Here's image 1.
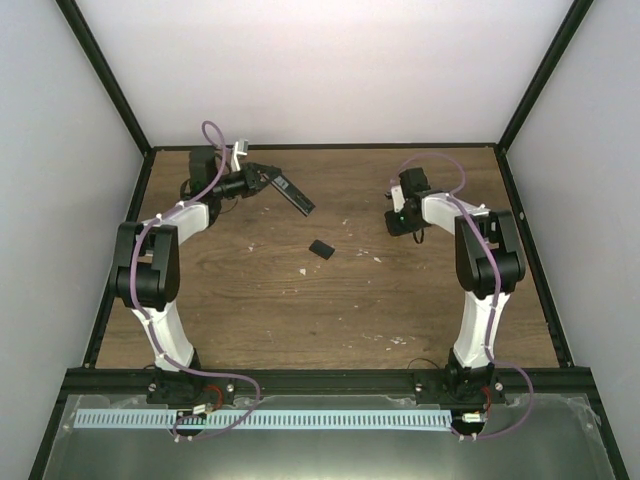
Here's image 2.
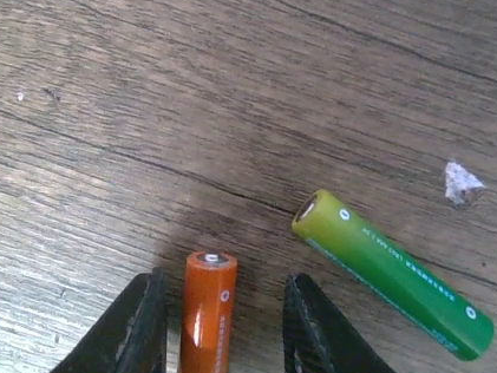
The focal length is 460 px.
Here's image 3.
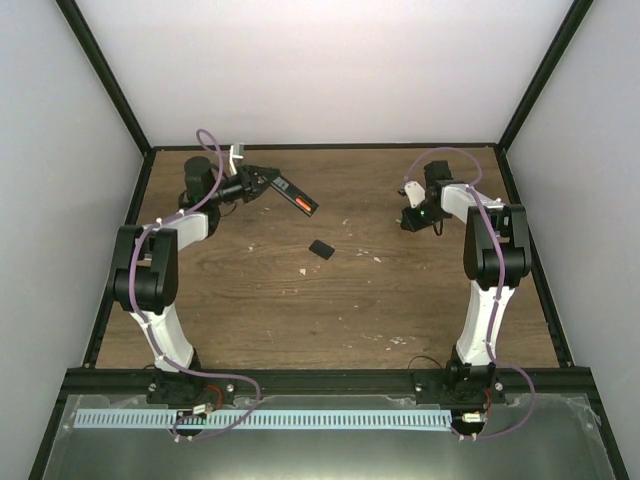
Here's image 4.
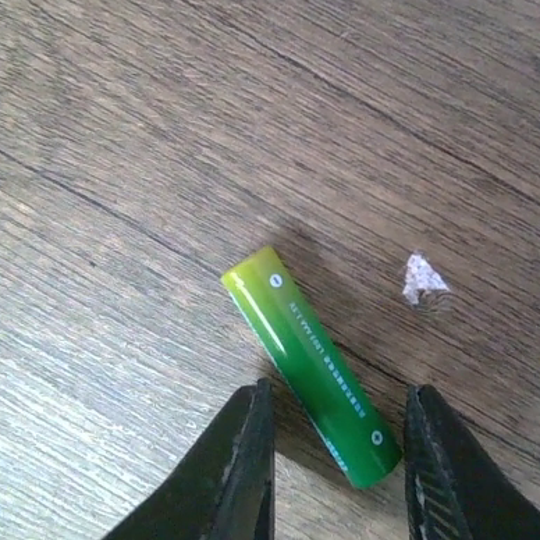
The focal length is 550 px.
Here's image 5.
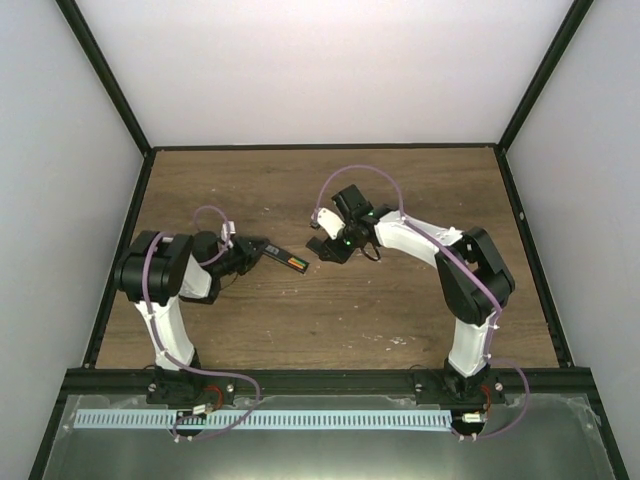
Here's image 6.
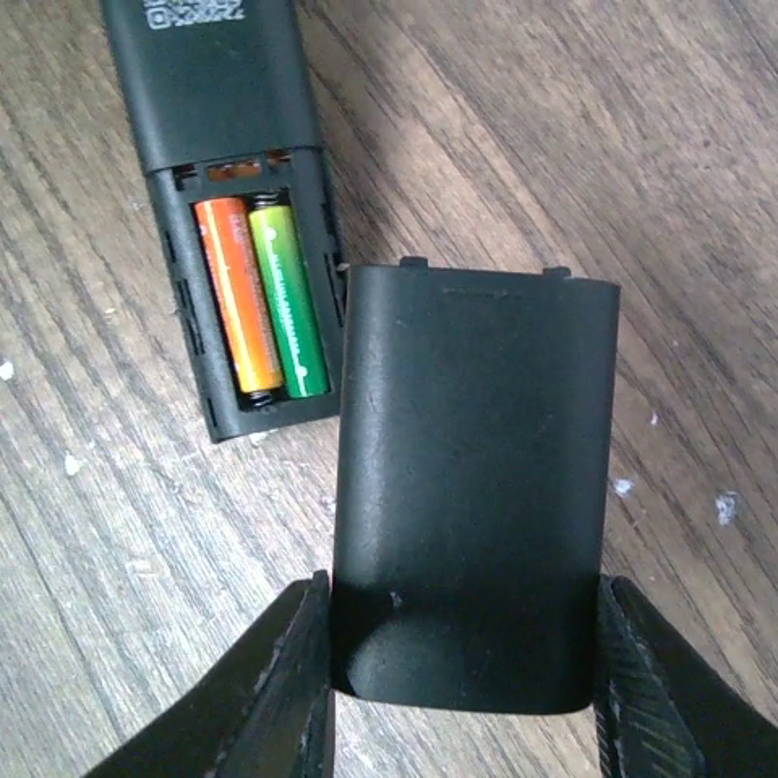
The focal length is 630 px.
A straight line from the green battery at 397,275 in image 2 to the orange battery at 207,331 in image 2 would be 3.8 cm long.
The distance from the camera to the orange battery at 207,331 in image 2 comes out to 9.0 cm.
